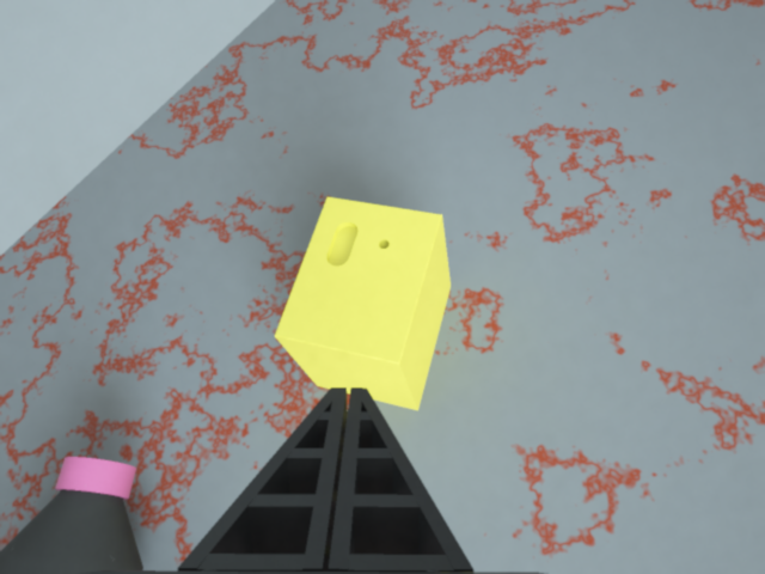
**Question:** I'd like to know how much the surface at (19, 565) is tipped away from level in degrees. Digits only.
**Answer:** 6

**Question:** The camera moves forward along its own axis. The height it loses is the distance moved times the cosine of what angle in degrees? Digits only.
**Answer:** 28

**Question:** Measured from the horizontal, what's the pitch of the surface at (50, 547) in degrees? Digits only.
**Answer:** 33

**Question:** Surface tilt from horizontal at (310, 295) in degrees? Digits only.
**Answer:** 0

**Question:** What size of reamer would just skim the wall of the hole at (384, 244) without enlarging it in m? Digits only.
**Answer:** 0.004

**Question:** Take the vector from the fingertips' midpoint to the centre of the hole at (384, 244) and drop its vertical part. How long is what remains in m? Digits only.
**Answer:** 0.085

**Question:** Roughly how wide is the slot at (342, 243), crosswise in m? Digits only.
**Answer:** 0.010

